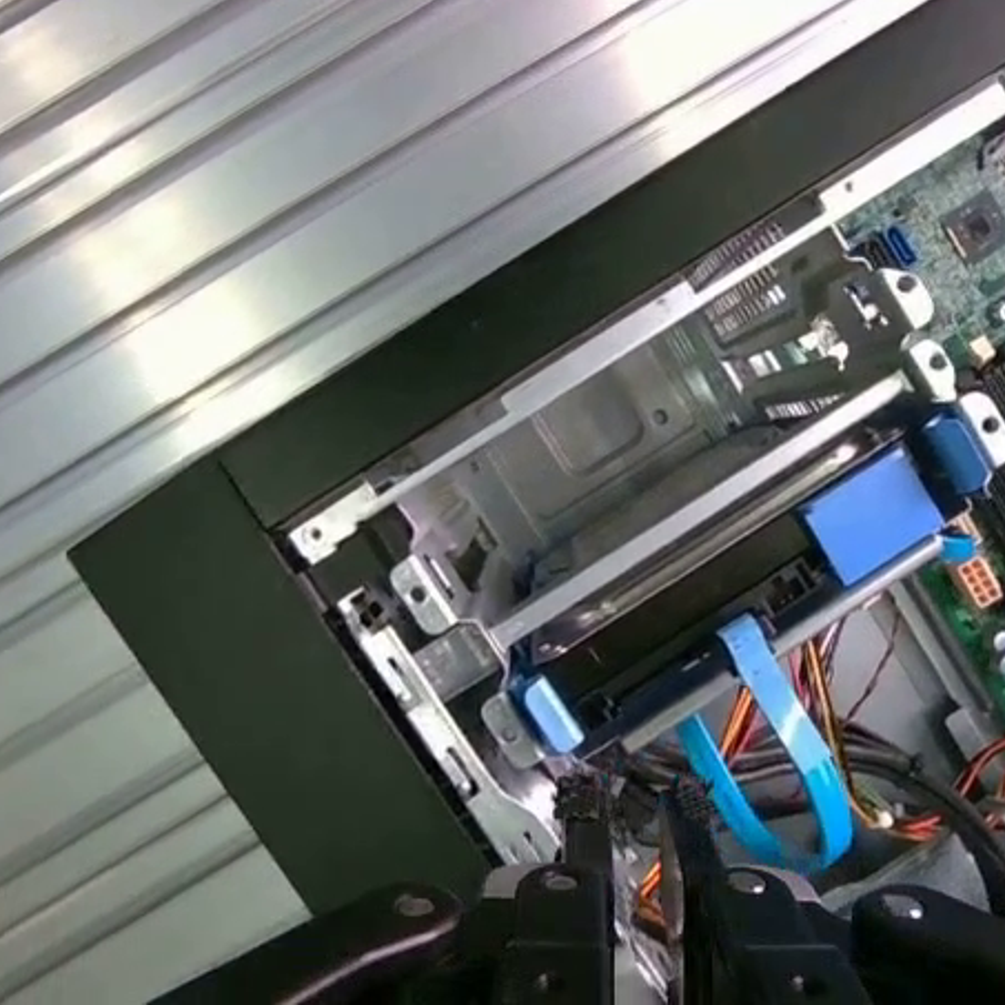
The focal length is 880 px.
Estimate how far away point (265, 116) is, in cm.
33.7
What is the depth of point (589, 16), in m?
0.341
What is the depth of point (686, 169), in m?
0.171
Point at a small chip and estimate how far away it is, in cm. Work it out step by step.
Location: (979, 229)
Edges: (951, 244), (1003, 213)
Apparent span = √((1003 - 951)² + (244 - 213)²) = 61 px
Real span ≈ 2.3 cm
Depth = focal length × real span / apparent span = 880 × 2.3 / 61 = 33.2 cm
